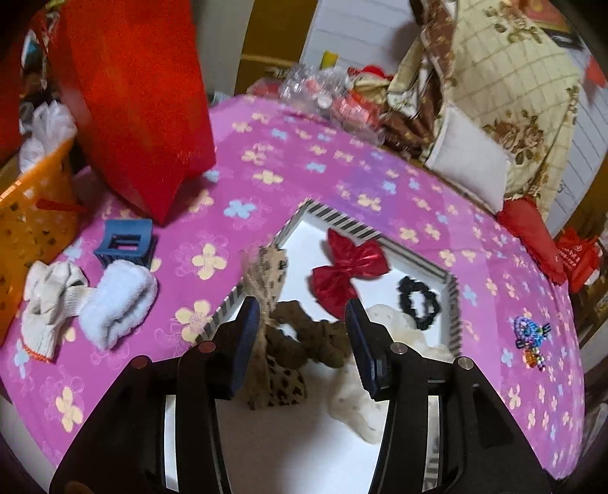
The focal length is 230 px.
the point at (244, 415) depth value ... 14.3 centimetres
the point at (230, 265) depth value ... 23.6 centimetres
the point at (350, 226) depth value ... 28.2 centimetres
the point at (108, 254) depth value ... 17.3 centimetres
